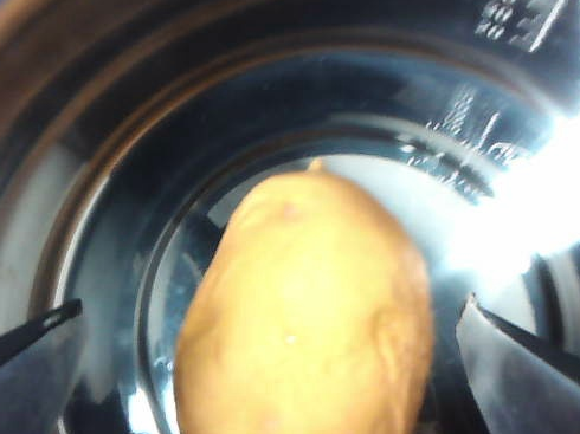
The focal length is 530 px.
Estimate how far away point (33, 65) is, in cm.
13.6
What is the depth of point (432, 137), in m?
0.176
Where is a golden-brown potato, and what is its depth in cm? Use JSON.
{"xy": [302, 285], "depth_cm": 11.1}
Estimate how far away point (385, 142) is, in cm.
18.4
